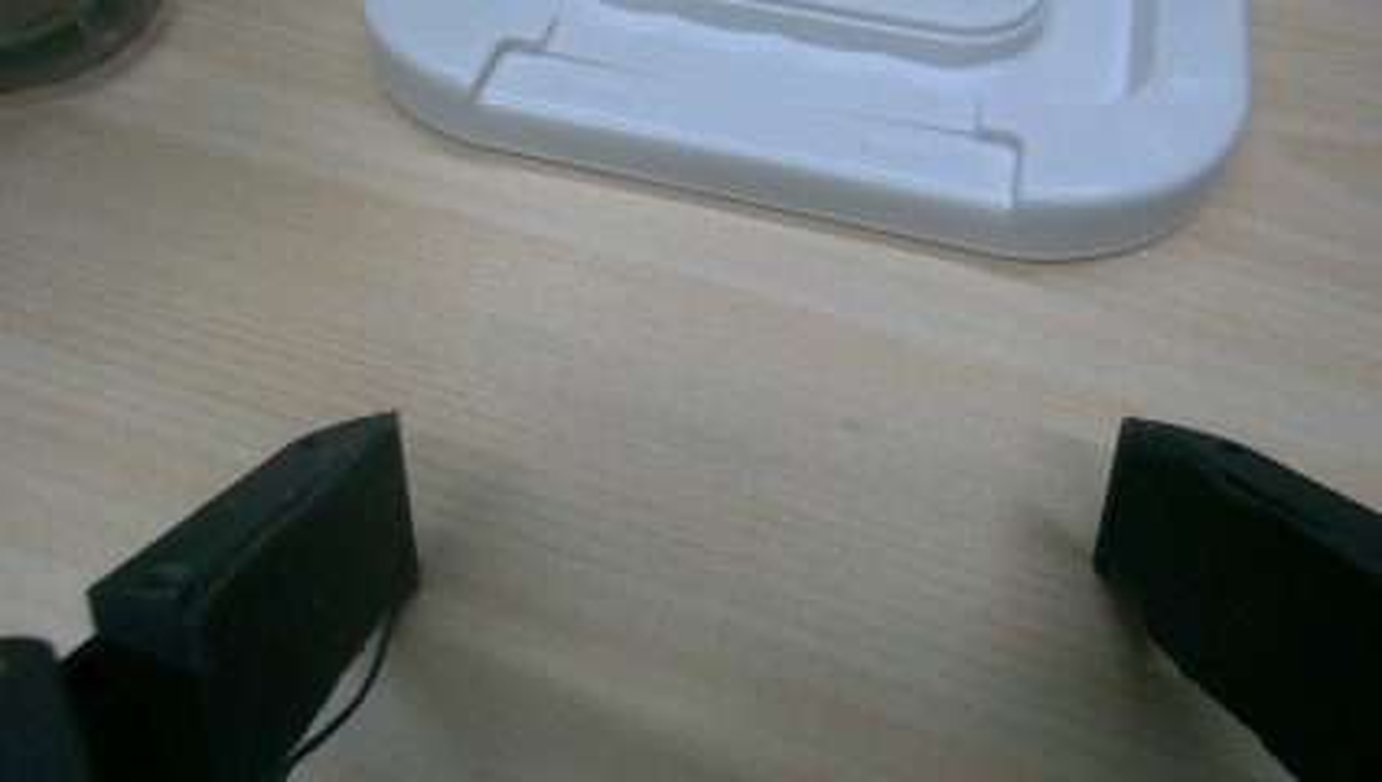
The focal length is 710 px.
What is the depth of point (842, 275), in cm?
11.8
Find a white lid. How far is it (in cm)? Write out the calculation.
Pixel: (1015, 128)
Opposite edges: (444, 130), (1240, 130)
Size in the image = 1240 - 444 = 796 px
Actual size ~ 13.8 cm
Depth = focal length * actual size / size in the image = 710 * 13.8 / 796 = 12.3 cm
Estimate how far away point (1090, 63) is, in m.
0.133
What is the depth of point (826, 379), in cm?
10.9
